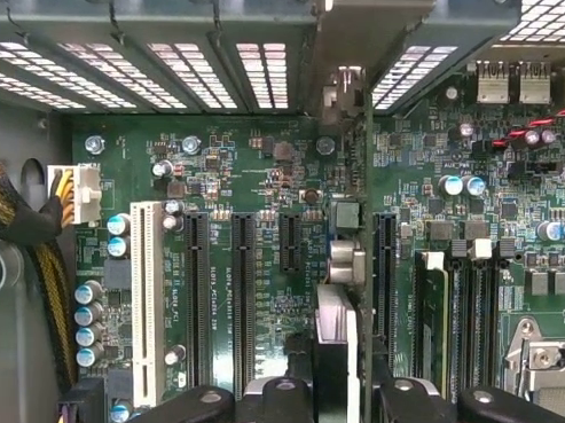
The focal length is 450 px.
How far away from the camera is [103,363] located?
20.3cm

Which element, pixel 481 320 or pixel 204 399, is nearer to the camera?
pixel 204 399

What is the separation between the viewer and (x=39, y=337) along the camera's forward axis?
18.9 centimetres

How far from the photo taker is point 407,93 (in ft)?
0.513

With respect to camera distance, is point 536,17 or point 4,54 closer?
point 4,54

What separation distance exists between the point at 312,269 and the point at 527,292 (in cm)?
9.8

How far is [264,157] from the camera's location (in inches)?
7.82

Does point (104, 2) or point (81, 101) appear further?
point (81, 101)

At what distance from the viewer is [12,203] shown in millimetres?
136

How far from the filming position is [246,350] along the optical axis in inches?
7.91

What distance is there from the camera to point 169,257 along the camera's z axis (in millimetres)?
199

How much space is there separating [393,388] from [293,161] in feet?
0.377

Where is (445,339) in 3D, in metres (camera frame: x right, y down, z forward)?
(0.064, 0.051, 0.174)

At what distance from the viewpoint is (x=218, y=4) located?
0.294 ft

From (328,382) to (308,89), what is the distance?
90mm

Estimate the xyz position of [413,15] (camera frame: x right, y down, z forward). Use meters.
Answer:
(0.026, -0.039, 0.088)

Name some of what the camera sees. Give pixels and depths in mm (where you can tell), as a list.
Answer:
- gpu (336, 330)
- motherboard (253, 158): 199 mm
